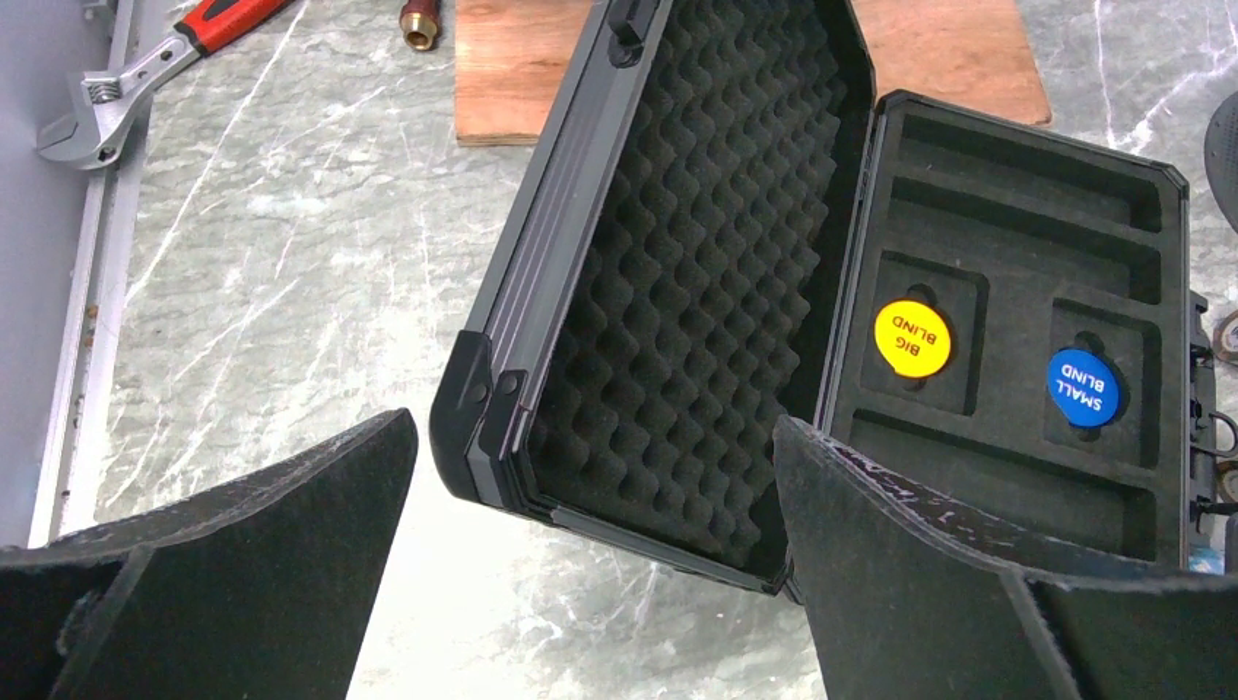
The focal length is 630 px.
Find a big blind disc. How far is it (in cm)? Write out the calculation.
Pixel: (911, 339)
Opposite edges: (895, 301), (932, 375)
Apparent span = √((932 − 895)² + (375 − 301)²) = 83 px
True span ≈ 5.0 cm
Distance from the camera = focal length × true span ÷ apparent span = 630 × 5.0 ÷ 83 = 38.0 cm
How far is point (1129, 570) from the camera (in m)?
0.06
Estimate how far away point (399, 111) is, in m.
0.44
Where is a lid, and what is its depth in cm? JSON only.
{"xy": [685, 292], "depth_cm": 27.5}
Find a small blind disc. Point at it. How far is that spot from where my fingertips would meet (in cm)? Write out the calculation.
Where the fingertips would meet: pixel (591, 428), depth ≈ 14.9 cm
Small blind disc: pixel (1083, 387), depth ≈ 37.7 cm
Forward = object depth − fingertip depth = 37.7 − 14.9 = 22.8 cm
Right of the fingertips ≈ 28.9 cm
Down from the fingertips ≈ 0.3 cm
Distance = √(forward² + right² + down²) = √(22.8² + 28.9² + 0.3²) = 36.8 cm
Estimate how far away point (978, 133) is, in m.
0.41
